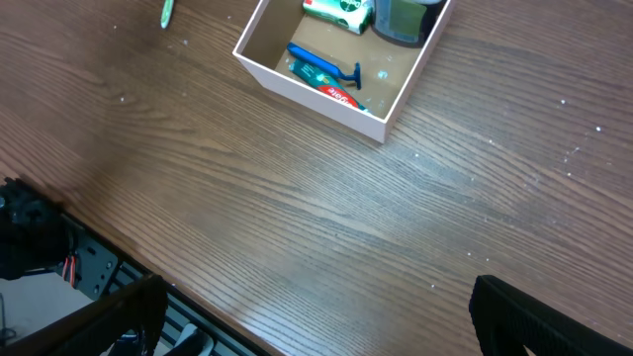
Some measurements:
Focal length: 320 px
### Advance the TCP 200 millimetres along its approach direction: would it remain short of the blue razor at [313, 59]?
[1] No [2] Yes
2

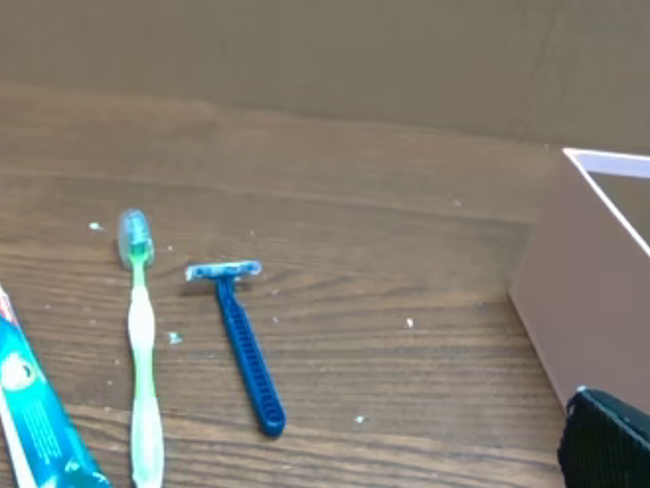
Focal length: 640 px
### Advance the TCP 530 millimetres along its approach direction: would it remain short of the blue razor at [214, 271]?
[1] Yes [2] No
2

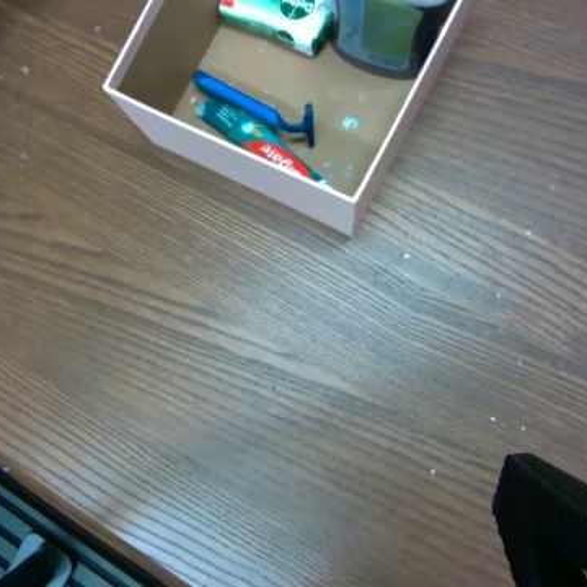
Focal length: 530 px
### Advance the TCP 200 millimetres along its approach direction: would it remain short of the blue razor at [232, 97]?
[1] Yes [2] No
1

